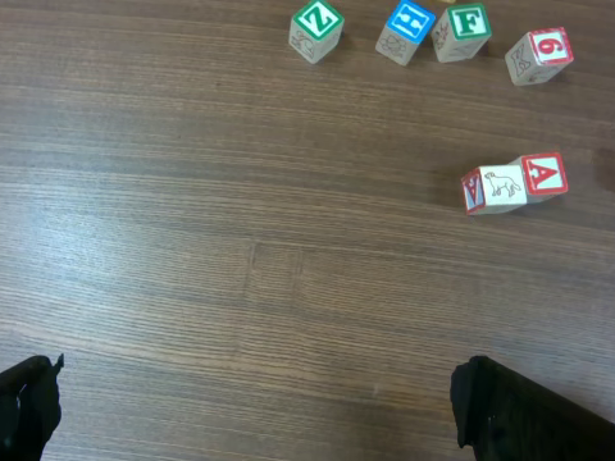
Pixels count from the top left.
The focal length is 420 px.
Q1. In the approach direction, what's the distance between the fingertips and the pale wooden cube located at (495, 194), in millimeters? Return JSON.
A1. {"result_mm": 201}

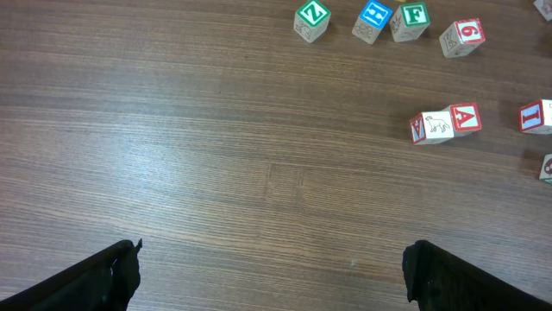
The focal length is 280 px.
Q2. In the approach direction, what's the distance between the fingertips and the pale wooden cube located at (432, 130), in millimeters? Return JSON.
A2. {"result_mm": 201}

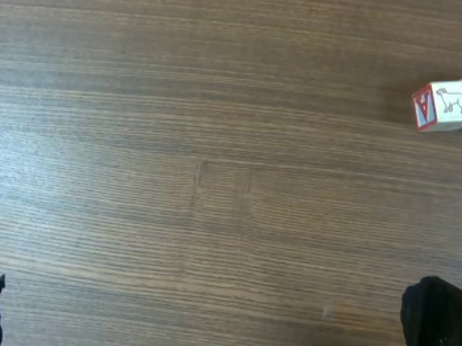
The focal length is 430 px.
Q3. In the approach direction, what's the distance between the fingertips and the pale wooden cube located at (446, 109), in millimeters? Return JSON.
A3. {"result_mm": 201}

